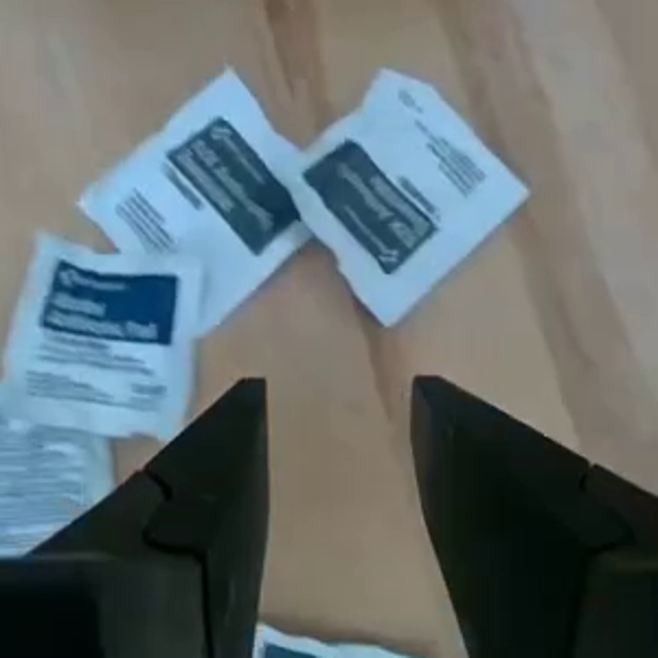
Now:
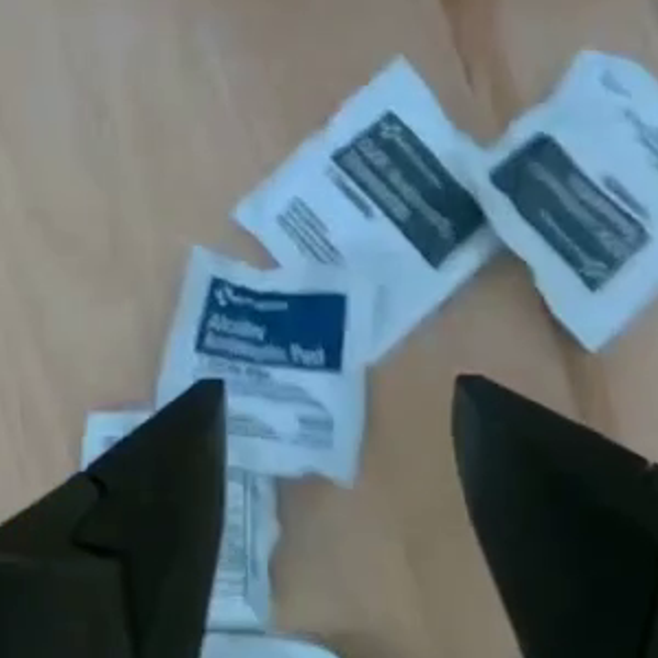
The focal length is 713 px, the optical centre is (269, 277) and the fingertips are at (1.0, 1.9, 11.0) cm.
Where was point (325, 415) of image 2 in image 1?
[155, 382]
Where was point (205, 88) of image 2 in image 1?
[55, 91]
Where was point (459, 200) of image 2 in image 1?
[277, 195]
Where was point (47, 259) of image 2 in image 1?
out of view
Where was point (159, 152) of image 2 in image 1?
[11, 147]
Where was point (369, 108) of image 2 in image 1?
[202, 113]
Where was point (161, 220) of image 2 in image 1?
[11, 210]
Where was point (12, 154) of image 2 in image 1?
out of view
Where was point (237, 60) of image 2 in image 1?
[86, 66]
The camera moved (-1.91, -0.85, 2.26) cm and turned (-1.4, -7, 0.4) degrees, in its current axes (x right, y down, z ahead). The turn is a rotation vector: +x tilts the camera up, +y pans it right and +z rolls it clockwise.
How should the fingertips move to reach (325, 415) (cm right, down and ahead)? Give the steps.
Match in image 1: (155, 382)
Lens distortion: small
Without the rotation = (155, 382) rotated by (1.4, 7, -0.4) degrees = (244, 364)
Disparity in x = 244 - 325 = -81 px
Pixels from centre = 244 - 269 = -25 px
Depth = (focal length × move right - pixels from centre × move ahead) / disparity = (713 × (-1.91) - (-25) × 2.26) / (-81) = (-1361.83 - (-56.5)) / (-81) = -1305.33 / (-81) = 16.1 cm
Right of the camera = (x - centre x) × depth / focal length = (325 - 269) × 16.1 / 713 = 1.3 cm
Down from the camera = (y - centre y) × depth / focal length = (415 - 277) × 16.1 / 713 = 3.1 cm
From the fingertips = (right, down, depth) - fingertips = (1.3, 3.1, 16.1) - (1.0, 1.9, 11.0) = (0.3, 1.2, 5.1) cm
Between the fingers? no
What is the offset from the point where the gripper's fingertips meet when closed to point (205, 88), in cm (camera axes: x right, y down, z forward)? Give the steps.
Match in image 1: (55, 91)
Lens distortion: small
Without the rotation = (55, 91) rotated by (1.4, 7, -0.4) degrees = (145, 79)
Disparity in x = 145 - 205 = -60 px
Pixels from centre = 145 - 269 = -124 px
Depth = (focal length × move right - pixels from centre × move ahead) / disparity = (713 × (-1.91) - (-124) × 2.26) / (-60) = (-1361.83 - (-280.24)) / (-60) = -1081.59 / (-60) = 18.0 cm
Right of the camera = (x - centre x) × depth / focal length = (205 - 269) × 18.0 / 713 = -1.6 cm
Down from the camera = (y - centre y) × depth / focal length = (88 - 277) × 18.0 / 713 = -4.8 cm
From the fingertips = (right, down, depth) - fingertips = (-1.6, -4.8, 18.0) - (1.0, 1.9, 11.0) = (-2.6, -6.7, 7.0) cm
Between the fingers? no
